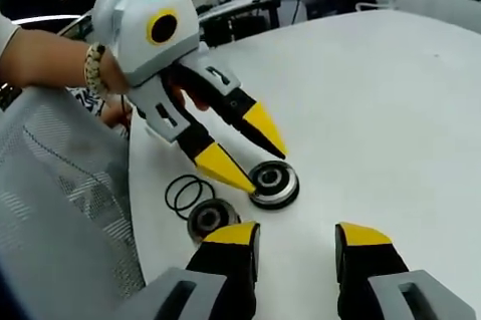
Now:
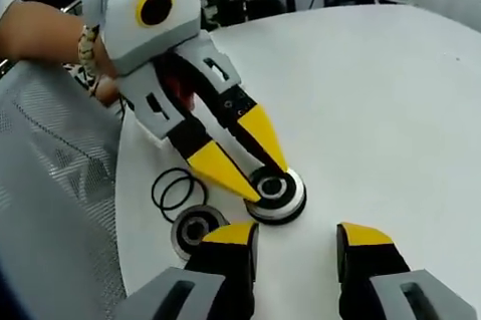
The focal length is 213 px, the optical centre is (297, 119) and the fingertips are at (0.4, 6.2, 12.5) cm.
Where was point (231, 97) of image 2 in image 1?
[235, 98]
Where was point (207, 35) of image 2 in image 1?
[205, 48]
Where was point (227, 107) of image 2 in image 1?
[233, 106]
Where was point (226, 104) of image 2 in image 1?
[232, 104]
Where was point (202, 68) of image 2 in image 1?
[206, 75]
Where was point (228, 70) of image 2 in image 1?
[228, 75]
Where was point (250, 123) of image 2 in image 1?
[253, 118]
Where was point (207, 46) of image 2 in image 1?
[207, 57]
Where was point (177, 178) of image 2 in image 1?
[187, 183]
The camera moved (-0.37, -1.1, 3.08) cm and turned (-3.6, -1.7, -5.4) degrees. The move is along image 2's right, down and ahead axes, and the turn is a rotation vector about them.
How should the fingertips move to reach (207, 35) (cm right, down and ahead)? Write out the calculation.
In image 1: (205, 48)
Lens distortion: too large to triangulate
Depth ≈ 15.2 cm
Right of the camera ≈ -7.3 cm
Down from the camera ≈ -6.8 cm
From the fingertips = (right, down, depth) − fingertips = (-7.3, -6.8, 15.2) − (0.4, 6.2, 12.5) = (-7.7, -13.0, 2.7) cm
Would the fingertips close on that exact spot? no
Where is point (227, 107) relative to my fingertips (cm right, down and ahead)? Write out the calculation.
In image 1: (233, 106)
Lens distortion: too large to triangulate
Depth ≈ 13.4 cm
Right of the camera ≈ -4.6 cm
Down from the camera ≈ -0.8 cm
From the fingertips = (right, down, depth) − fingertips = (-4.6, -0.8, 13.4) − (0.4, 6.2, 12.5) = (-5.0, -7.0, 0.9) cm
Would the fingertips close on that exact spot? no
